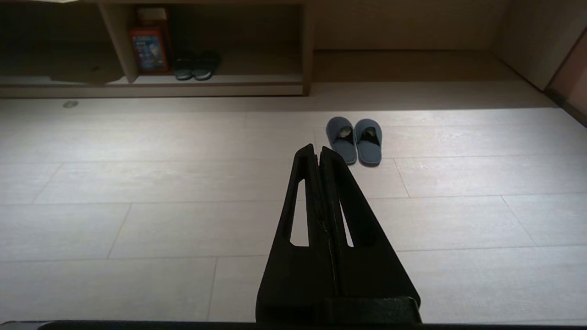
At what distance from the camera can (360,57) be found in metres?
1.731

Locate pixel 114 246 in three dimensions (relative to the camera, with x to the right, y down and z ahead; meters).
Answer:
(-0.494, 0.229, 0.814)

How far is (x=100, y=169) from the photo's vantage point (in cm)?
103.9

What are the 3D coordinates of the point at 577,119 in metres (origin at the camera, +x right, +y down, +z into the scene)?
(1.267, -0.197, 1.294)

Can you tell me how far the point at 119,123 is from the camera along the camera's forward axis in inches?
48.78

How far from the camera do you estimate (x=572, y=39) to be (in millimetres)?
1307

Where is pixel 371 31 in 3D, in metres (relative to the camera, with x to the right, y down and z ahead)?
(0.462, -0.786, 1.736)

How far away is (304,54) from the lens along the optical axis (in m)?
1.292

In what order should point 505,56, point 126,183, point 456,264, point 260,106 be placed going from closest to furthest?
point 456,264 → point 126,183 → point 260,106 → point 505,56

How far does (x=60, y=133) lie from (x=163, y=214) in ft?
2.188

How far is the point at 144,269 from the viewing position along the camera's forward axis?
2.523ft

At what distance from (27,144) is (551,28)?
235.4 centimetres

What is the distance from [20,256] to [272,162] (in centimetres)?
76.4

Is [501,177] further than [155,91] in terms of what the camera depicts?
No

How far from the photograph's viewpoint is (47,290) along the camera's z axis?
724 millimetres

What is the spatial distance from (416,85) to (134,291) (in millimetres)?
1475

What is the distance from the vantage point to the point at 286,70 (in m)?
1.450

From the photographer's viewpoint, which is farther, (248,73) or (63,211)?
(248,73)

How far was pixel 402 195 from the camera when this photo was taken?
3.194 ft

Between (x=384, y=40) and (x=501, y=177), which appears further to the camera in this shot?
(x=384, y=40)

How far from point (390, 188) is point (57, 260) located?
1000mm

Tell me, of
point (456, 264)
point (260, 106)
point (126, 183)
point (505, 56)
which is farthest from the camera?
point (505, 56)

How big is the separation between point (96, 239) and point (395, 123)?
3.800ft
